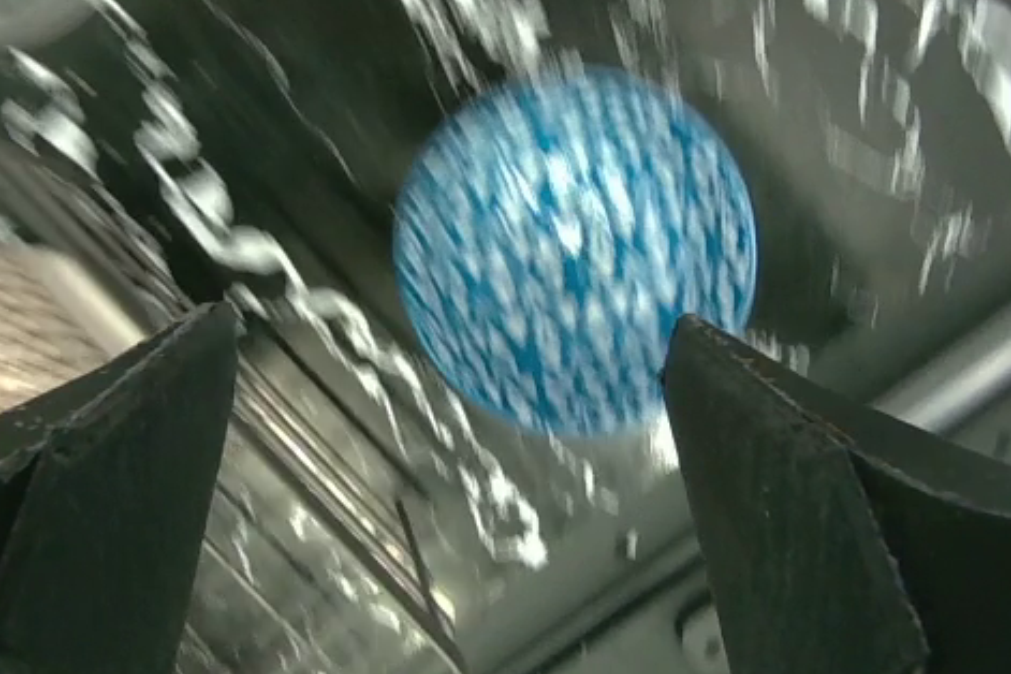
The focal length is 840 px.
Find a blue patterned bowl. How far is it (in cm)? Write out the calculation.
Pixel: (572, 215)
Endpoints: (445, 378), (699, 117)
Apparent size = √((699 − 445)² + (378 − 117)²) = 364 px
Real size ≈ 11.9 cm
Distance = focal length × real size ÷ apparent size = 840 × 11.9 ÷ 364 = 27.5 cm
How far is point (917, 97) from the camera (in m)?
0.326
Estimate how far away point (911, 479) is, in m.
0.075
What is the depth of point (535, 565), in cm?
34.8
